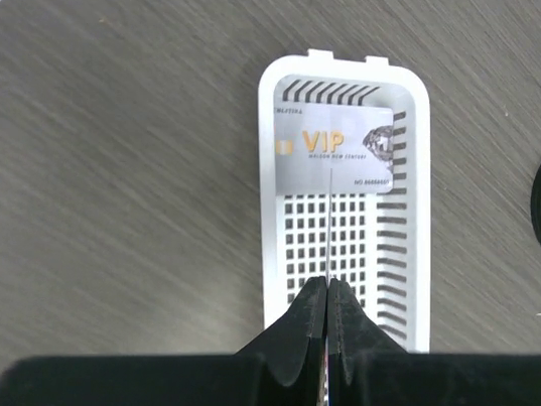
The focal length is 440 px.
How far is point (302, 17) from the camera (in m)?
0.271
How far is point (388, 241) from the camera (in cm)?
29.7
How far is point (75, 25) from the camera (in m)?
0.223
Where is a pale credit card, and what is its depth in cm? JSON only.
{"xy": [333, 137], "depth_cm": 27.0}
